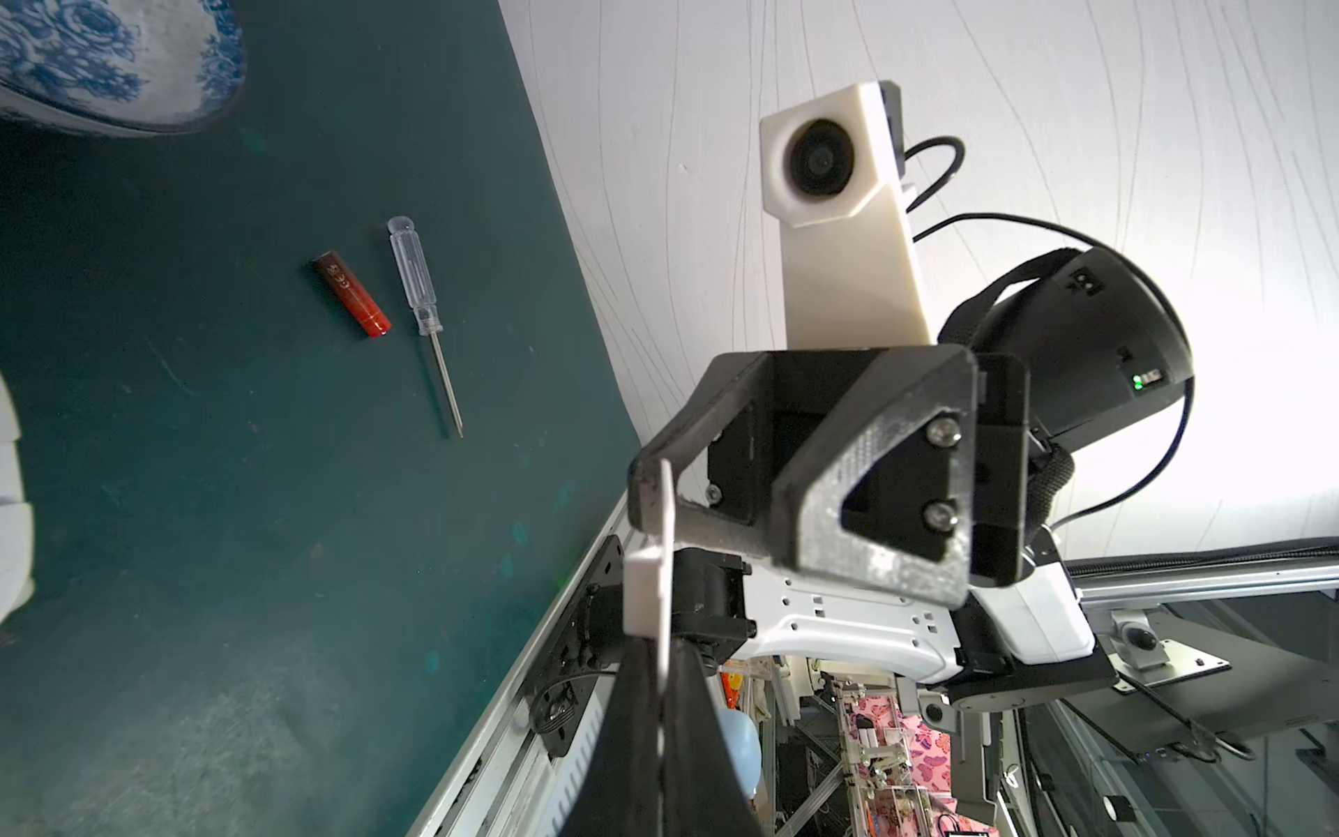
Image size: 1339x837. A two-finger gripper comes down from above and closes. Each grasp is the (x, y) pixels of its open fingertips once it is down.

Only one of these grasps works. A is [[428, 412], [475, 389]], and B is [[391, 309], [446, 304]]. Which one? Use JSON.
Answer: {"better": "B", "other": "slips"}

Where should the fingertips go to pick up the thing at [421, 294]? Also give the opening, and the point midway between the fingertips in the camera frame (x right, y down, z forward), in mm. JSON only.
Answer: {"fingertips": [[381, 294], [446, 293]], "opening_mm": 59, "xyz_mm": [-167, -72, 318]}

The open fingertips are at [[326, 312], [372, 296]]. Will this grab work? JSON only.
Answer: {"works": true}

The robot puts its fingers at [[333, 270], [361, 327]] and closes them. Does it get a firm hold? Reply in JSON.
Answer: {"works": false, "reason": "too_narrow"}

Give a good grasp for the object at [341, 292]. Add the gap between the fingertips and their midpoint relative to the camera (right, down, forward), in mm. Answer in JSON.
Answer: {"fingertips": [[320, 327], [372, 276]], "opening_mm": 53, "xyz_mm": [-179, -57, 266]}

